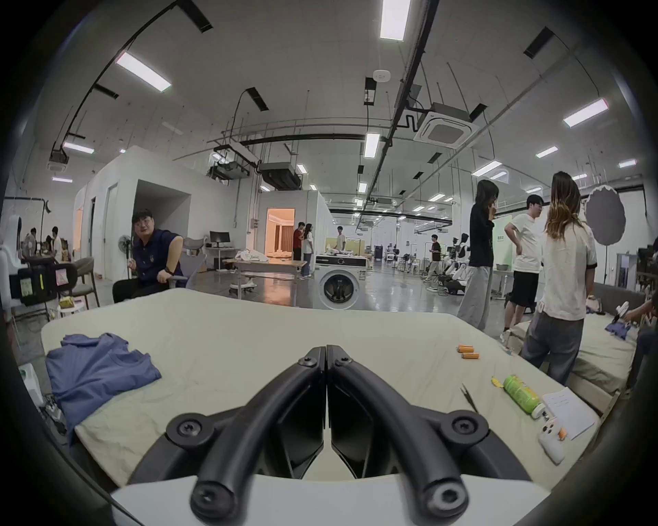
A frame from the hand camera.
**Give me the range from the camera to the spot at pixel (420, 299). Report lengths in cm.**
387.7 cm

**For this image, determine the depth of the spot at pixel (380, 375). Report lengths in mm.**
514 mm

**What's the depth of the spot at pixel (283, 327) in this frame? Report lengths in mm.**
847 mm

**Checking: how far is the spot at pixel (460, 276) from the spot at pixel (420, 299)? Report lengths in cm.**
141.2 cm

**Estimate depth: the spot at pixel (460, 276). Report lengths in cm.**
415.8 cm

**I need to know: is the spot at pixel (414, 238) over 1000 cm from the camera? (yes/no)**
No

